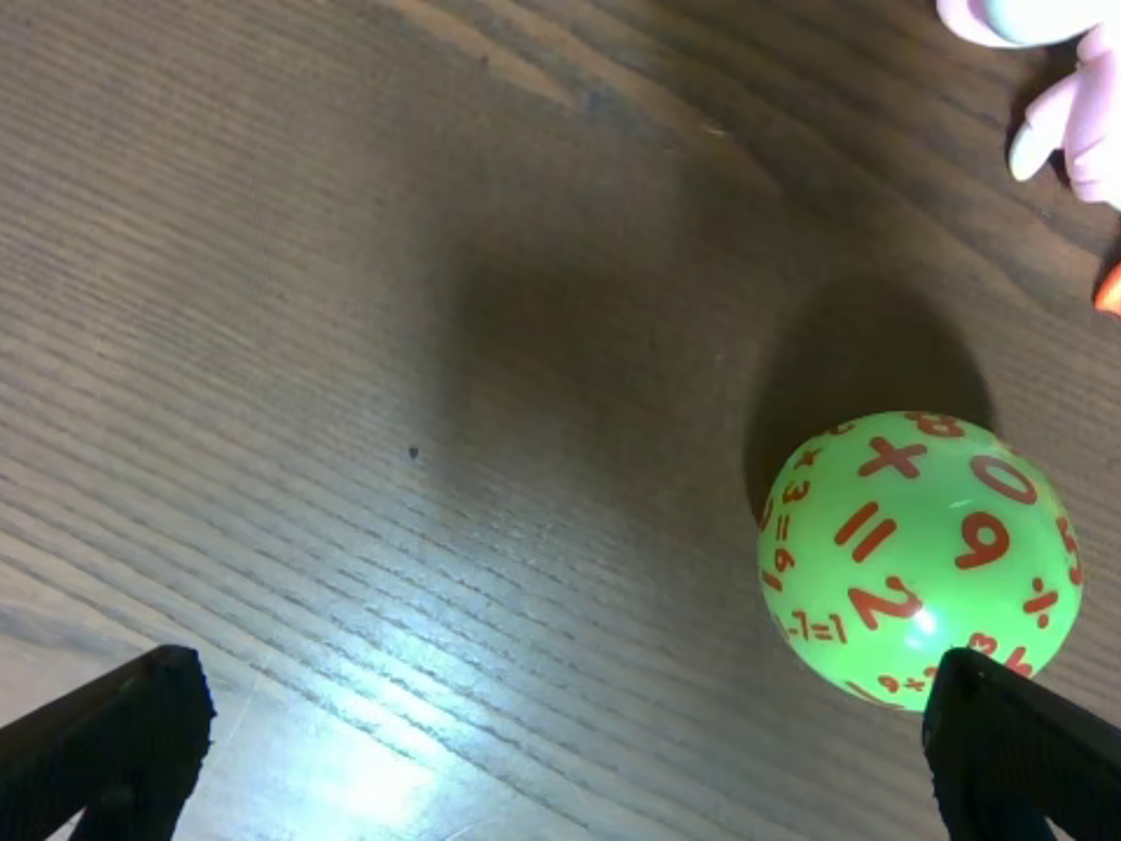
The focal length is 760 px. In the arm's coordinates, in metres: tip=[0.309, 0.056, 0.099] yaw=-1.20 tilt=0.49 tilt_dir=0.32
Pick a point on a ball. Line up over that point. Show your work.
Ball: pixel (921, 561)
Going straight down, the gripper lands at: (539, 558)
Gap right in the picture: about 0.072 m
Gap up in the picture: about 0.008 m
Picture right, in the arm's axes = (cos(yaw), sin(yaw)) = (cos(-1.20), sin(-1.20)) = (0.362, -0.932)
Picture up, in the arm's axes = (-sin(yaw), cos(yaw)) = (0.932, 0.362)
Move = gap right * picture right + gap up * picture up = 0.072 * (0.362, -0.932) + 0.008 * (0.932, 0.362) = (0.034, -0.064) m
New position = tip + move = (0.309, 0.056) + (0.034, -0.064) = (0.343, -0.008) m
Distance to move = sqrt(0.034^2 + (-0.064)^2) = 0.072 m
Already lined up (within 0.02 m)? 0.072 >= 0.02, so no
